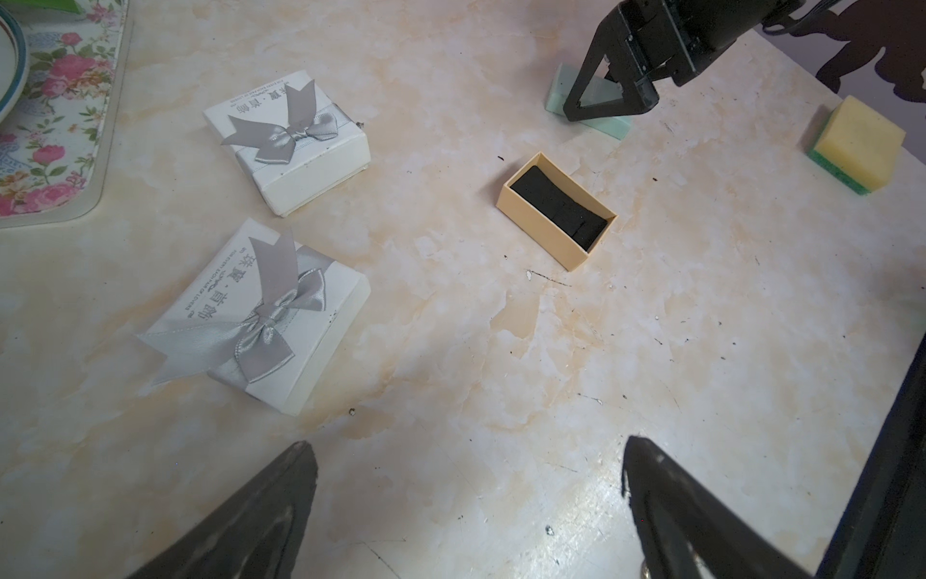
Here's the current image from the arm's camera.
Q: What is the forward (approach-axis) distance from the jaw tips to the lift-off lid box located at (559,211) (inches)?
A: Approx. 7.2 inches
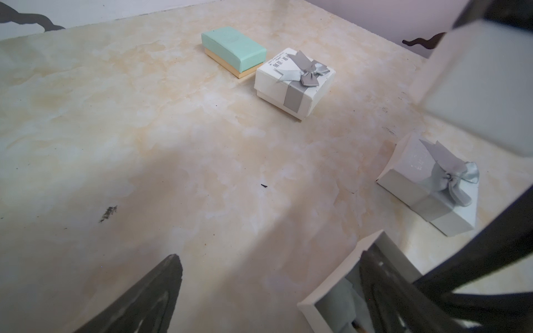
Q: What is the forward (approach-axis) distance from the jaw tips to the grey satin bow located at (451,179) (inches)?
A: Approx. 3.4 inches
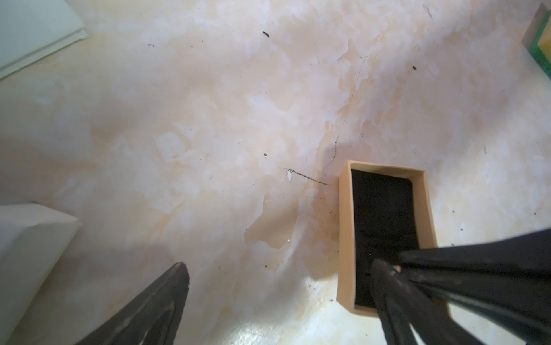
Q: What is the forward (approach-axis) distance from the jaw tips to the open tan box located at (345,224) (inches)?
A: Approx. 1.2 inches
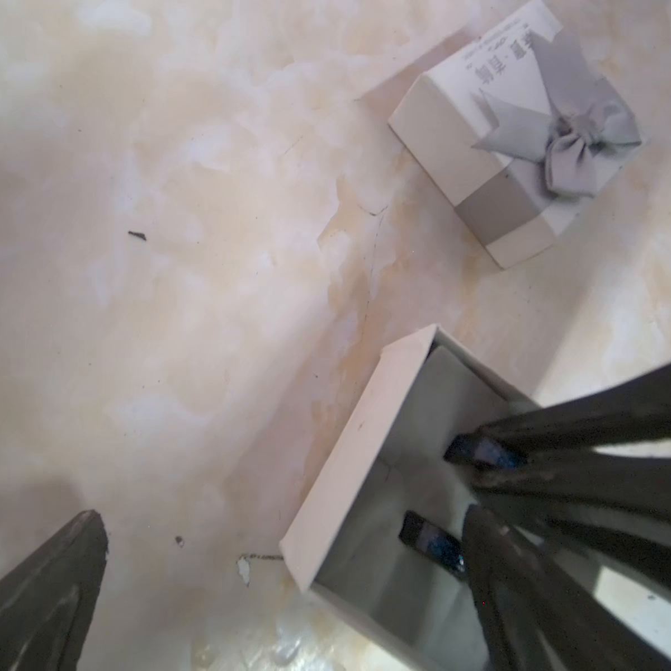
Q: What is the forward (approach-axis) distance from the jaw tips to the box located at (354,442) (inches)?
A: Approx. 0.9 inches
